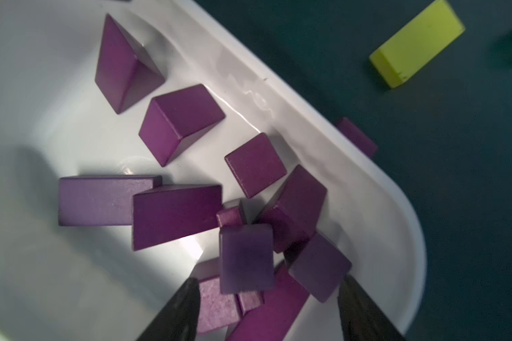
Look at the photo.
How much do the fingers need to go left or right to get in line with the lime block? Probably 0.110 m right.
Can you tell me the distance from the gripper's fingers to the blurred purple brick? Estimated at 0.033 m.
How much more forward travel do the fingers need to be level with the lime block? Approximately 0.124 m.
